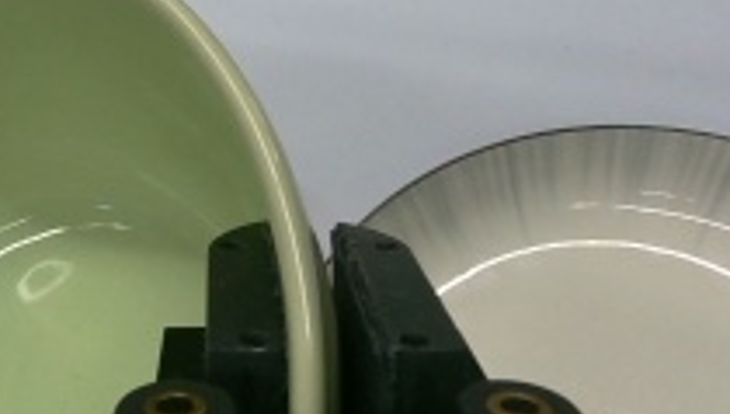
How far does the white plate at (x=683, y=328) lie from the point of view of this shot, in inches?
8.6 inches
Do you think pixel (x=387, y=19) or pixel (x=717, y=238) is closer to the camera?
Pixel (x=717, y=238)
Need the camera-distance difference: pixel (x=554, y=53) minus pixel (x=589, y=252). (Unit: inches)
1.9 inches
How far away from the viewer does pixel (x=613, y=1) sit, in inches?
11.3 inches
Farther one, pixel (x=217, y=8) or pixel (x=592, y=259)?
Pixel (x=217, y=8)
